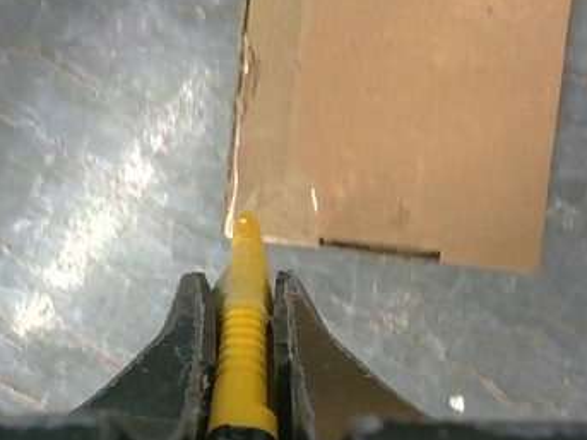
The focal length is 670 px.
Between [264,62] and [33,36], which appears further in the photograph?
[33,36]

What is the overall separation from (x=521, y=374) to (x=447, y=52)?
0.491ft

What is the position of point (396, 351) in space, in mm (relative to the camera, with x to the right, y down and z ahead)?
(47, 61, 315)

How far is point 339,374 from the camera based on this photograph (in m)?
0.092

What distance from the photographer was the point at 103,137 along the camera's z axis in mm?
317

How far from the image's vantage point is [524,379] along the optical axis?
311 millimetres

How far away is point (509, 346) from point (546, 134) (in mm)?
100

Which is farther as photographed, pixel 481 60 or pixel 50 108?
pixel 50 108

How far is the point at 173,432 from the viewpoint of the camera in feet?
0.223

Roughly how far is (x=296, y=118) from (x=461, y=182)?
72 mm

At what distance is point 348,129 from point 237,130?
0.046 m

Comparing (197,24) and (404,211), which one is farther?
(197,24)

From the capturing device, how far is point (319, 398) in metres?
0.083

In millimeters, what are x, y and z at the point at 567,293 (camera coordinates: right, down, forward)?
(123, 33, 308)

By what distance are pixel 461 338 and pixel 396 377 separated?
35mm

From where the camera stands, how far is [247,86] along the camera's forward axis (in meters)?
0.278

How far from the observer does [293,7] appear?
0.903 feet

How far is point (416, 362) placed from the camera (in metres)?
0.314

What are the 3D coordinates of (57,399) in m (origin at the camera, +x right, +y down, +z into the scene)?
(-0.117, 0.089, 0.326)

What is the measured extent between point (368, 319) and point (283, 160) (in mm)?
89

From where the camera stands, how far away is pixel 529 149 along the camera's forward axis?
27.4cm
